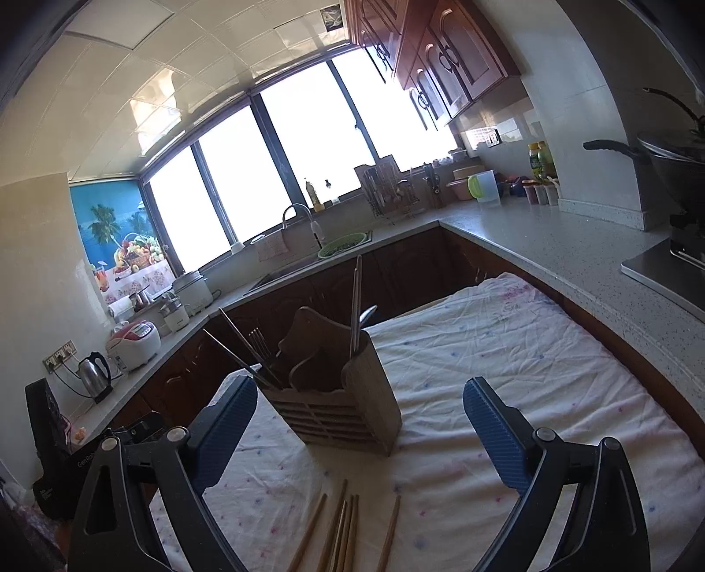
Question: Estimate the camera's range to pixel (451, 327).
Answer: 19.2 in

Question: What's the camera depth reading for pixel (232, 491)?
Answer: 11.8 in

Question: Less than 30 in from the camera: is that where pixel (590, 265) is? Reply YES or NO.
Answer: YES

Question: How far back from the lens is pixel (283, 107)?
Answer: 65.5 in

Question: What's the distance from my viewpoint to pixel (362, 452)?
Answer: 12.2 in

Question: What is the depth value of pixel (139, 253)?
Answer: 66.9 in

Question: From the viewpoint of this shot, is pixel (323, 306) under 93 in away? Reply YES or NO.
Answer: YES

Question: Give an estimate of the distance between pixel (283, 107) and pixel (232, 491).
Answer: 90.4 in

